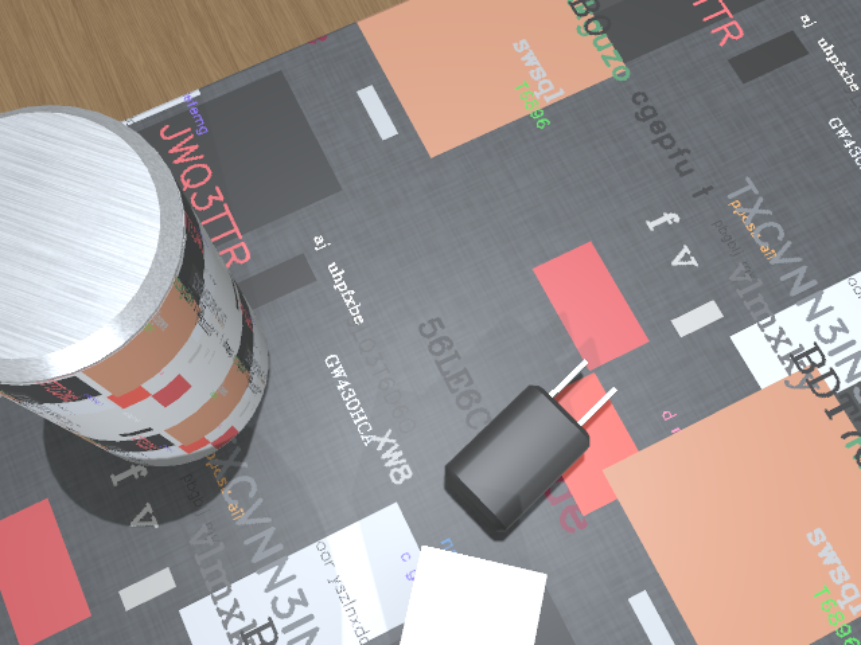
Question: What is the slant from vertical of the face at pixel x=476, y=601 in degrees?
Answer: 90°

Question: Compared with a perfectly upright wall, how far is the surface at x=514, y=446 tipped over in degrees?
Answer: 90°

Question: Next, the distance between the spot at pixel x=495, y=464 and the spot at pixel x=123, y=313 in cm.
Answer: 13.3 cm

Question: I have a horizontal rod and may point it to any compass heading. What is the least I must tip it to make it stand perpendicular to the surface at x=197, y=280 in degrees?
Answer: 0°

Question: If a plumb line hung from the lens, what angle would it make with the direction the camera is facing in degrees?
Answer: 17°

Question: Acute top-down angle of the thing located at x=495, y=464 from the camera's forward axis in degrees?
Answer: 48°

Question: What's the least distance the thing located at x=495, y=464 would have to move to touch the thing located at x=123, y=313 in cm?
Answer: 6.5 cm

